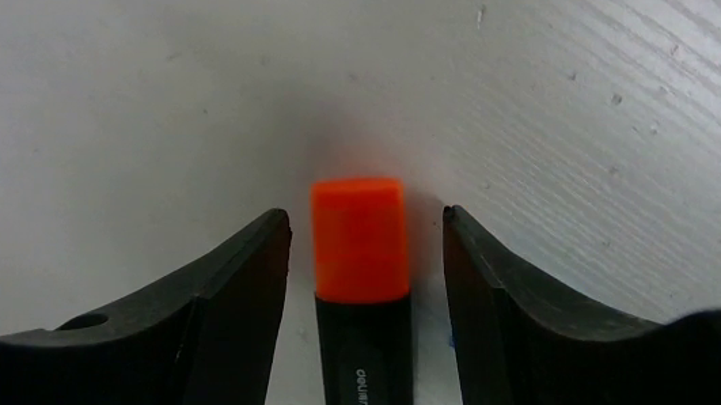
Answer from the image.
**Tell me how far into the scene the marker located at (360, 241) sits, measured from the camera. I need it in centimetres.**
14.3 cm

